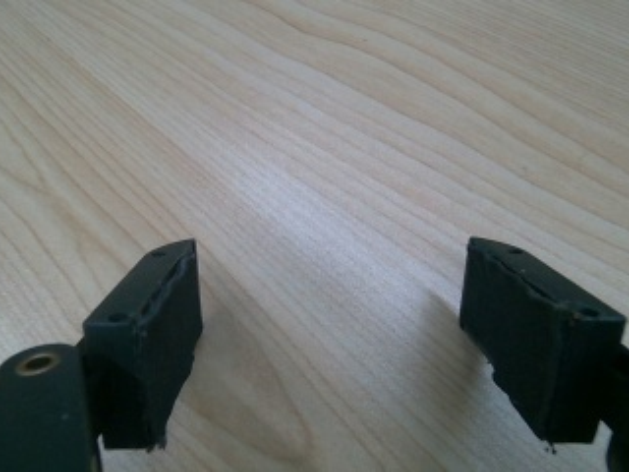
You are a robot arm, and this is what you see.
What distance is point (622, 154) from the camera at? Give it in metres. 0.141m
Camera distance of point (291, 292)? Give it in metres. 0.112m
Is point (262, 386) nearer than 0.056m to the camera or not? No
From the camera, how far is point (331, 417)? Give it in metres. 0.097m
